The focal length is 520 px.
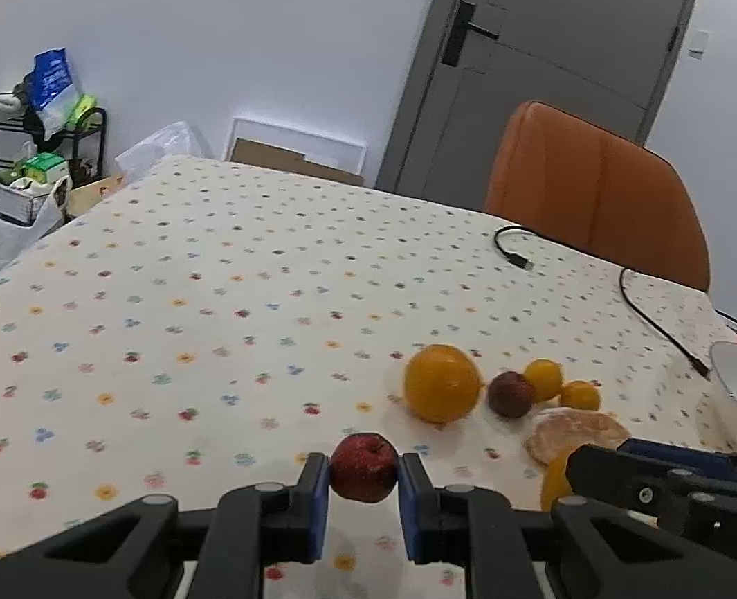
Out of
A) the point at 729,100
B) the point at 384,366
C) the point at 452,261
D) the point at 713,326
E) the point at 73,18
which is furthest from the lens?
the point at 73,18

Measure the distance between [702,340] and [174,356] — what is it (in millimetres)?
510

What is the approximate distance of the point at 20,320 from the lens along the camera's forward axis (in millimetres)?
219

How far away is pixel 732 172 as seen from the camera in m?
1.17

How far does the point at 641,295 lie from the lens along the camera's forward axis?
20.42 inches

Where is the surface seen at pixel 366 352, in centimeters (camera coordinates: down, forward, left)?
(2.9, 28.2, 0.1)

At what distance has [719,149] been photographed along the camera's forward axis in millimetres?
1231

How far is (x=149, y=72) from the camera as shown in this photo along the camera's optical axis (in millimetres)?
1531

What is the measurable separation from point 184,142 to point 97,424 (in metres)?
1.48

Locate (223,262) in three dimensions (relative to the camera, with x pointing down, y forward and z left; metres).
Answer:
(-0.025, 0.326, 0.094)

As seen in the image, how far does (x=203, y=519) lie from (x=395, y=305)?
255 mm

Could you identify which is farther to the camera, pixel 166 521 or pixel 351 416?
pixel 351 416

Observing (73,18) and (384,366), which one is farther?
(73,18)

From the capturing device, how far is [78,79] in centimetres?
151.5

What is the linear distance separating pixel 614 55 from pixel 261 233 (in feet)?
5.45

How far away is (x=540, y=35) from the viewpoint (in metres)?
1.49

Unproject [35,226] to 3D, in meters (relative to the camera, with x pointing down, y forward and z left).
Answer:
(-0.238, 1.300, 0.990)

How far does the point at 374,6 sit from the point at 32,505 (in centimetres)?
167.4

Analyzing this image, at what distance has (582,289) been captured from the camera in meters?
0.47

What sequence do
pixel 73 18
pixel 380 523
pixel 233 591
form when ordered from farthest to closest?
pixel 73 18 → pixel 380 523 → pixel 233 591

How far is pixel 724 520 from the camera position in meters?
0.10

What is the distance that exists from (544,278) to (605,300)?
0.07 metres

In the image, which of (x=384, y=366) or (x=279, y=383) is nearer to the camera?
(x=279, y=383)
